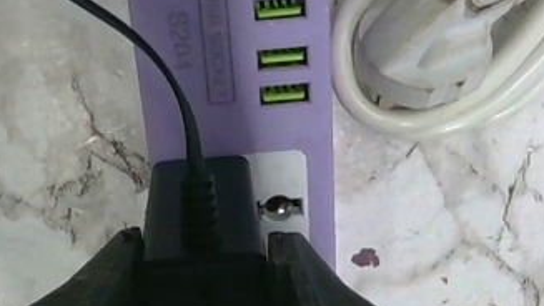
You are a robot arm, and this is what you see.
How far is the fingertip position from the black plug adapter located at column 202, row 300?

It's 0.7 in.

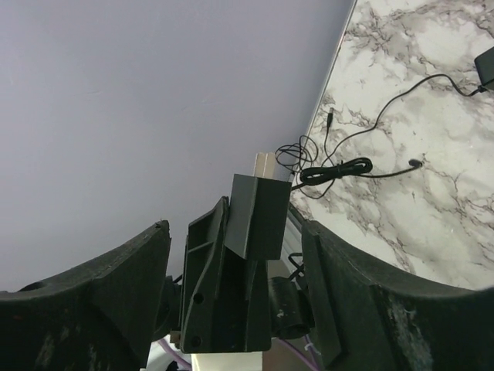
How far is the fingertip position from the black square plug adapter located at column 482, row 61?

It's 11.0 in.

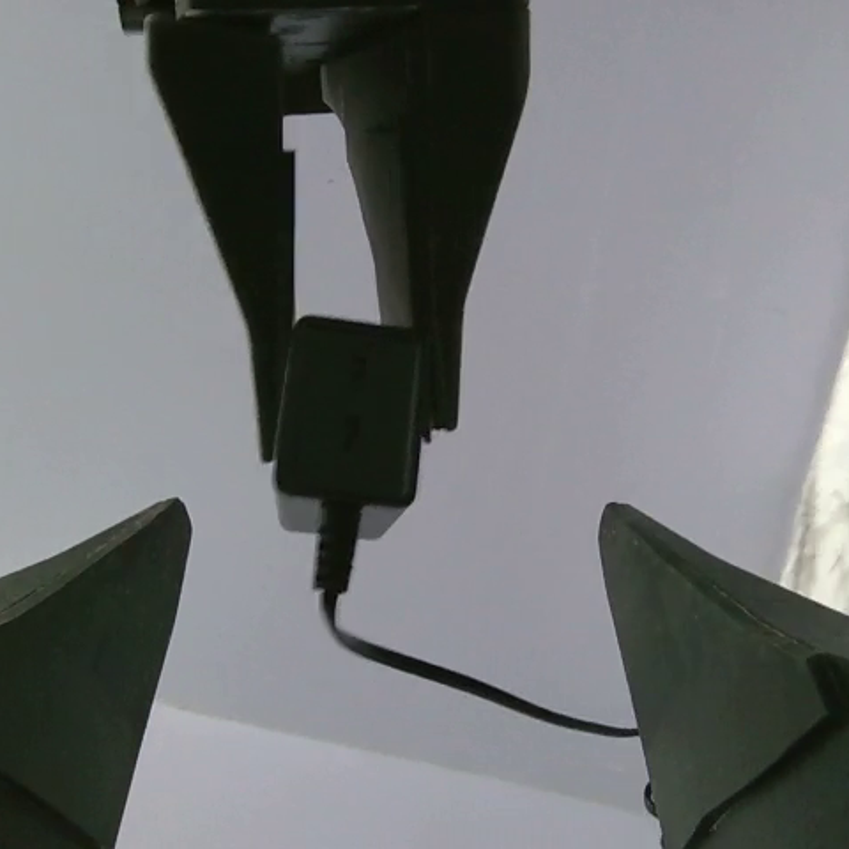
How far is the fingertip position from the black square plug adapter?

It's 1.2 in.

